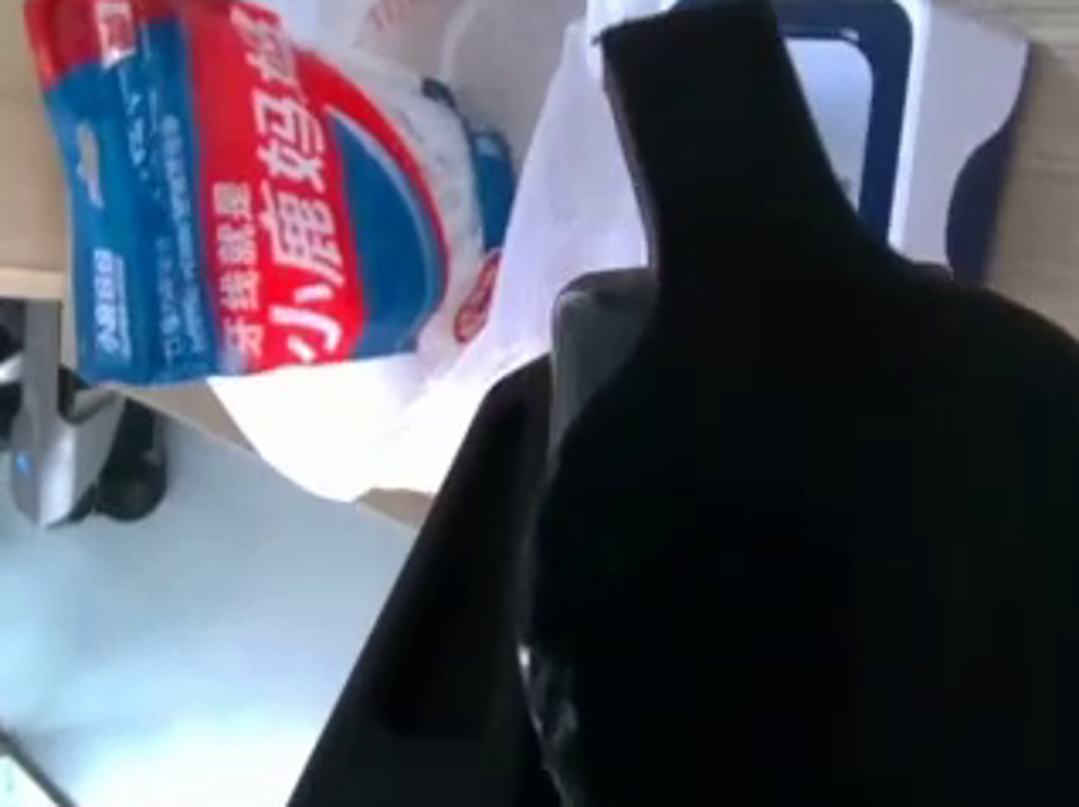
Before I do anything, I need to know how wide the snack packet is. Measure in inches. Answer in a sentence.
The real width of the snack packet is roughly 6.8 inches.
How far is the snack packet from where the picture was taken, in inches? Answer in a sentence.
In camera coordinates, the snack packet has a depth of 16.1 inches.
